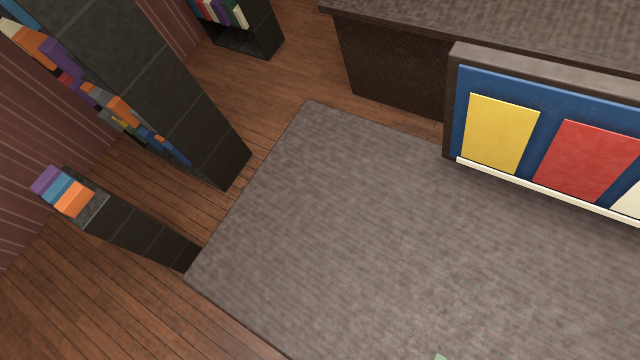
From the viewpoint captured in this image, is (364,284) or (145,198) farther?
(145,198)

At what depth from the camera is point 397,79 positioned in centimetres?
325.0

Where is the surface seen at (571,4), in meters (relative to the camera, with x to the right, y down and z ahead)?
(1.591, -1.110, 2.405)

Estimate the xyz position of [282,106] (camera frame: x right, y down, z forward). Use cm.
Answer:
(-39.6, -77.5, 401.0)

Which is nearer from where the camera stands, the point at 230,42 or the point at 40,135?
the point at 40,135

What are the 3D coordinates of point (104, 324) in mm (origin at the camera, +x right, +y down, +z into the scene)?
(-1910, 1281, 3369)

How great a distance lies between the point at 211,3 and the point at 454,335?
3.741 metres

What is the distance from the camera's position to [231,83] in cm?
435.6

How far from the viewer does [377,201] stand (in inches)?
83.59

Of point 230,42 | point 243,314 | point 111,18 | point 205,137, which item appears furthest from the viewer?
point 230,42

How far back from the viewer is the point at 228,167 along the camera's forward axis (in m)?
3.574

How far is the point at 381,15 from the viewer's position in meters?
2.660

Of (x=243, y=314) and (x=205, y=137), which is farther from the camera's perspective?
(x=205, y=137)

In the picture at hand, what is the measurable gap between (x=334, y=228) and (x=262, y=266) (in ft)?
1.487

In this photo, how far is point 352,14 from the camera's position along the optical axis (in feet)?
9.087

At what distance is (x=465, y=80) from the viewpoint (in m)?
1.507

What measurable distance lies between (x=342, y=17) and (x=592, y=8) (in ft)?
5.271

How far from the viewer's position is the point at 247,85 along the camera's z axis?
4.279 metres

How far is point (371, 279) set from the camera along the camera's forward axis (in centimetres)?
193.8

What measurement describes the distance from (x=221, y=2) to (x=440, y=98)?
2.399 meters

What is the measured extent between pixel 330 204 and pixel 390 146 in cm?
50.0

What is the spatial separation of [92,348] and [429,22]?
3760mm

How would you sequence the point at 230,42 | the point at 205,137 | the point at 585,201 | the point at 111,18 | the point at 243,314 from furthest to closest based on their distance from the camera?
1. the point at 230,42
2. the point at 205,137
3. the point at 111,18
4. the point at 243,314
5. the point at 585,201
